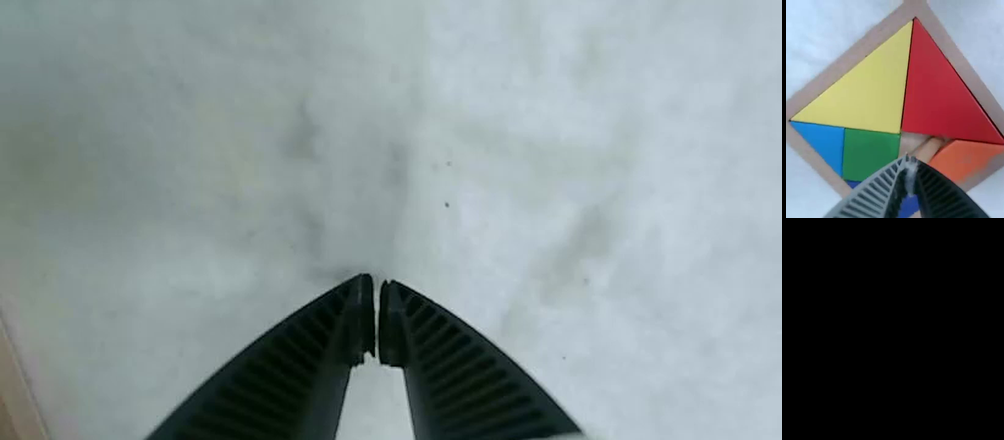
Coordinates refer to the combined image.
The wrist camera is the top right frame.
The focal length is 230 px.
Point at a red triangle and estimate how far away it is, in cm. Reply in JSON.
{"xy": [937, 97], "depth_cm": 14.6}
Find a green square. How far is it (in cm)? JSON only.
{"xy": [868, 152], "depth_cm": 15.2}
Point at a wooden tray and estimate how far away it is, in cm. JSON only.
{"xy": [843, 63], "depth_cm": 14.5}
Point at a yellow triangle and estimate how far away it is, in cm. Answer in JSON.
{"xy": [861, 92], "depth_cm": 14.5}
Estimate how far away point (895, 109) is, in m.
0.147
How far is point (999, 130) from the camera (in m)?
0.153
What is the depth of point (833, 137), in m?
0.150
